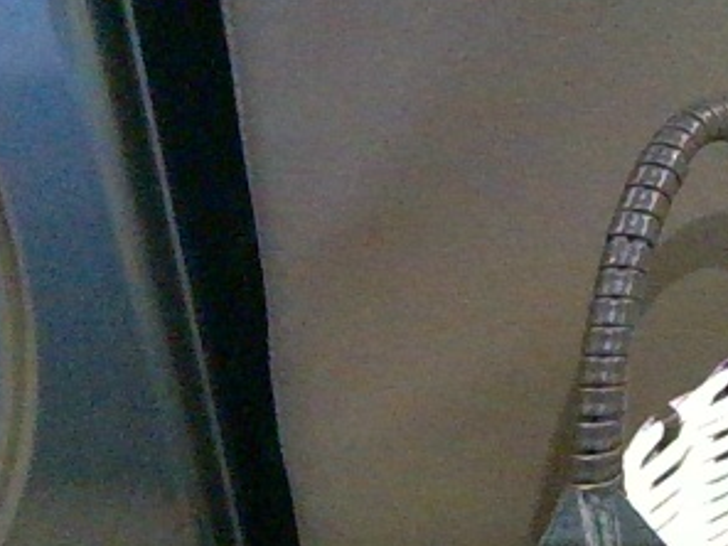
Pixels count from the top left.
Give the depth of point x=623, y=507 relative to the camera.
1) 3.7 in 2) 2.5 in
1
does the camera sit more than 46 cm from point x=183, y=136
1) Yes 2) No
2
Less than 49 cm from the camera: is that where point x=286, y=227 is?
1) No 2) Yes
2
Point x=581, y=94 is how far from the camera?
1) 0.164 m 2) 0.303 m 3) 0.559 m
2
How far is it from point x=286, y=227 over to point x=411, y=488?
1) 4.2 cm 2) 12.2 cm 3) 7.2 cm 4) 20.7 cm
2
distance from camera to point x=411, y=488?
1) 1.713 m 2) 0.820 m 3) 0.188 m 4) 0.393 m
4
